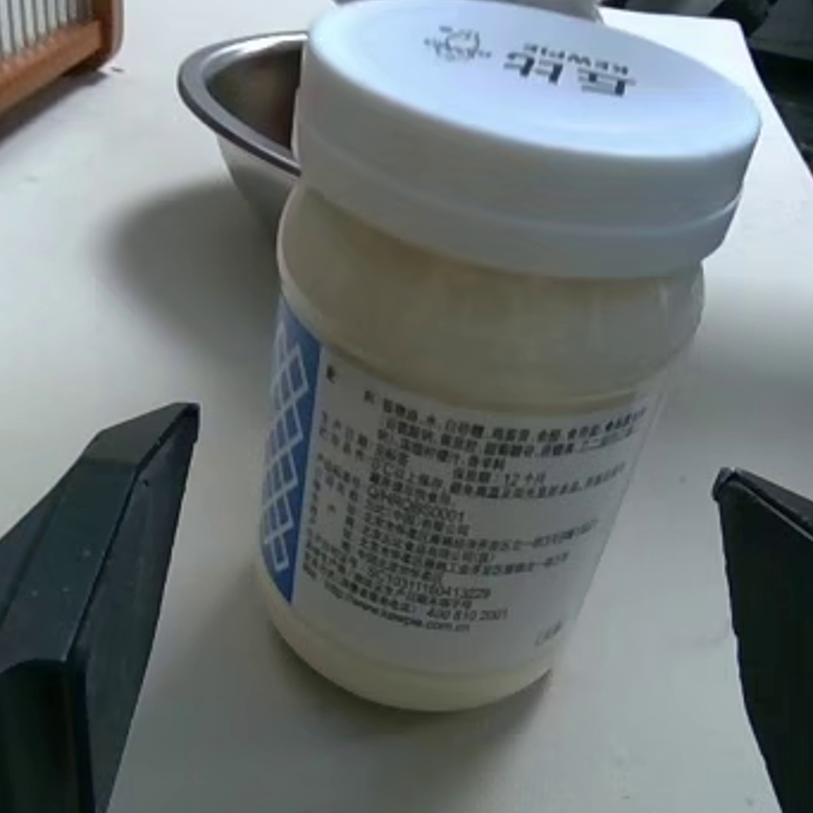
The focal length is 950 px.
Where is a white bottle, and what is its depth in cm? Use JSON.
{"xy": [513, 199], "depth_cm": 10.7}
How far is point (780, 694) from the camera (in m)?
0.092
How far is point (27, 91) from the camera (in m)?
0.331
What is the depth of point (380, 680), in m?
0.153
